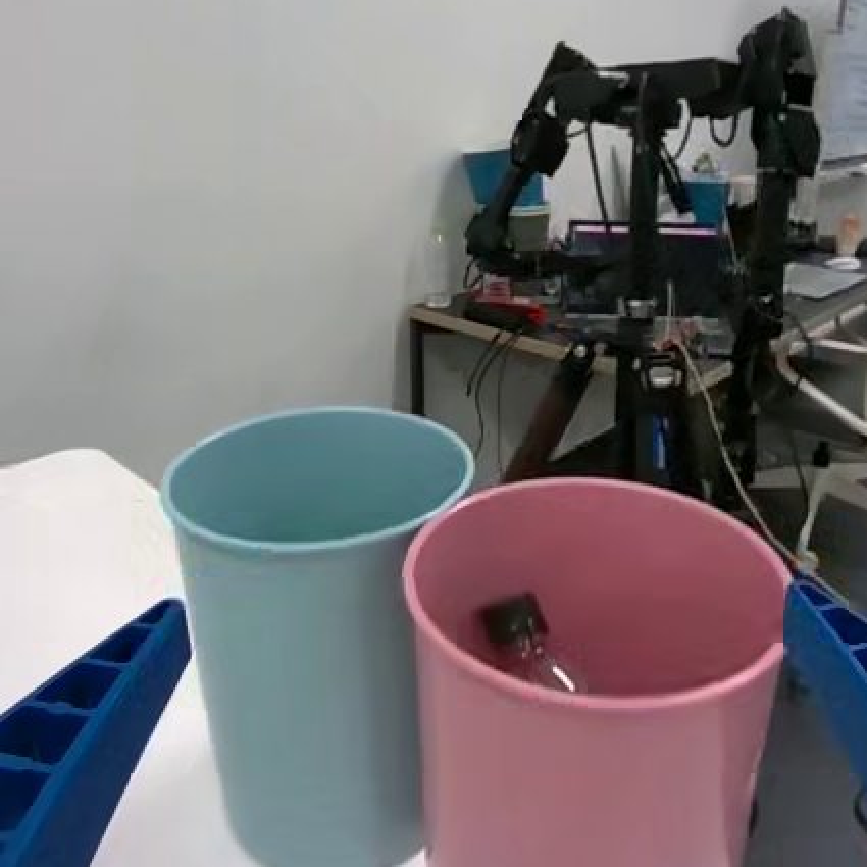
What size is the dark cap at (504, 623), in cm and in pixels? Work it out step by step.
Real size ~ 3.2 cm
Endpoints: (483, 630), (542, 612)
Size in the image = sqrt((542 - 483)**2 + (630 - 612)**2) = 62 px
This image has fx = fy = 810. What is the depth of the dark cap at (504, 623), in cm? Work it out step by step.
Depth = focal length * real size / size in the image = 810 * 3.2 / 62 = 41.8 cm
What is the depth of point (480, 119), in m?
2.035
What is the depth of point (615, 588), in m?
0.422
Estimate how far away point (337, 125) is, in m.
1.728
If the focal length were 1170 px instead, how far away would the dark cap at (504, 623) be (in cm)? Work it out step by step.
Depth = focal length * real size / size in the image = 1170 * 3.2 / 62 = 60.4 cm
